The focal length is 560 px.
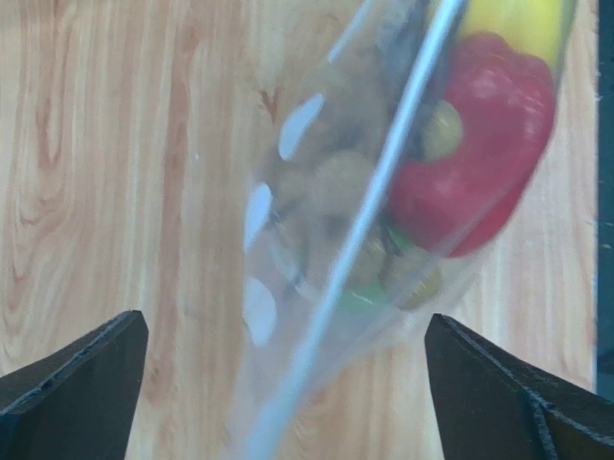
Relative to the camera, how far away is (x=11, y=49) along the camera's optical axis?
0.406 m

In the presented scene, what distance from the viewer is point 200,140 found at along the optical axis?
377 millimetres

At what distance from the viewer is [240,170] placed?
1.214 ft

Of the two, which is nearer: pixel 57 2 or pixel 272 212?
pixel 272 212

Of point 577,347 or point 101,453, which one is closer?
point 101,453

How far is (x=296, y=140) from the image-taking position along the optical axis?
0.368 m

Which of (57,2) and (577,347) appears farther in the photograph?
(57,2)

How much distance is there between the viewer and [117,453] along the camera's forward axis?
12.8cm

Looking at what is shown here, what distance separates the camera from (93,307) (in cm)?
36.9

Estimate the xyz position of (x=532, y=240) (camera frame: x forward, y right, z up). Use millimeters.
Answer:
(341, 136, -7)

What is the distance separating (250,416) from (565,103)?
0.276 metres

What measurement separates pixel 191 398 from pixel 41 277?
135 mm

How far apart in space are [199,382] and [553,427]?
11.72 inches

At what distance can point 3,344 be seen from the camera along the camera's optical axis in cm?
37.3

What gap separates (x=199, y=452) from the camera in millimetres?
346

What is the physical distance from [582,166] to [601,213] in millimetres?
31

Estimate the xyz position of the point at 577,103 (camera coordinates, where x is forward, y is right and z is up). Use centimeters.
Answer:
(35.0, 16.5, 7.7)
